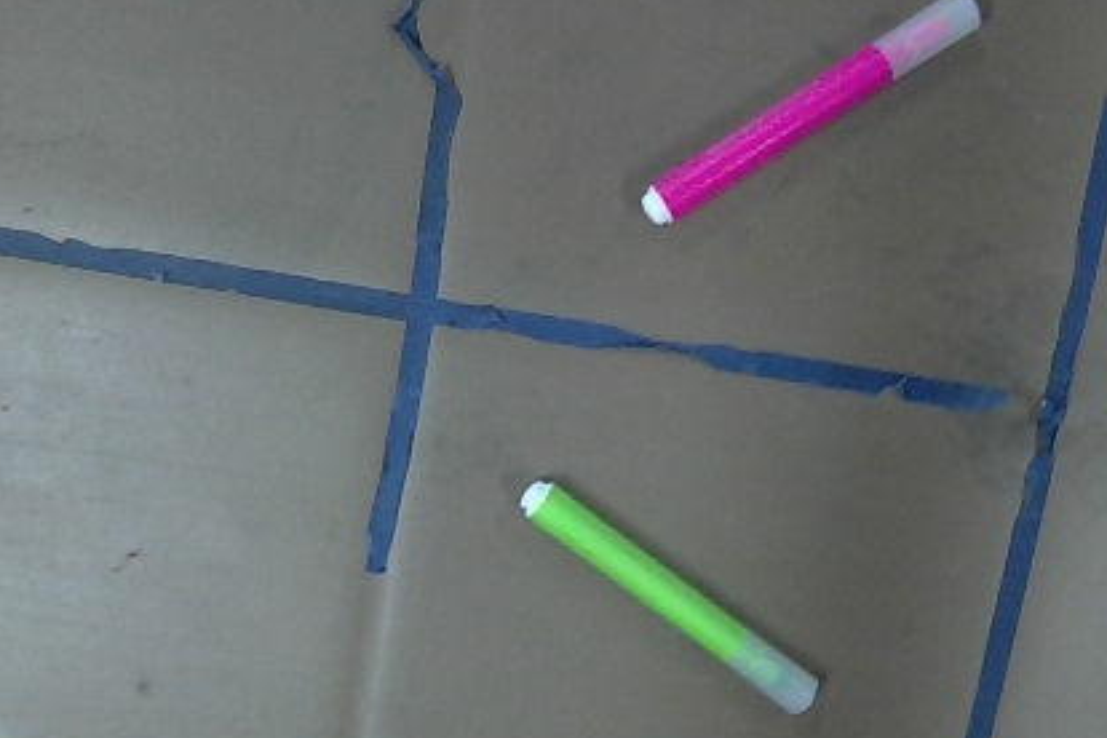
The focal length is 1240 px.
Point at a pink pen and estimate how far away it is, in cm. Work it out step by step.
Position in the image: (950, 20)
Opposite edges: (648, 212), (975, 3)
Size in the image = √((975 - 648)² + (212 - 3)²) = 388 px
Real size ≈ 13.5 cm
Depth = focal length × real size / size in the image = 1240 × 13.5 / 388 = 43.1 cm
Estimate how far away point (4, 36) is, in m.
0.440
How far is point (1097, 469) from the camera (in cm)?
46.4
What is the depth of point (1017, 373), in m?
0.459
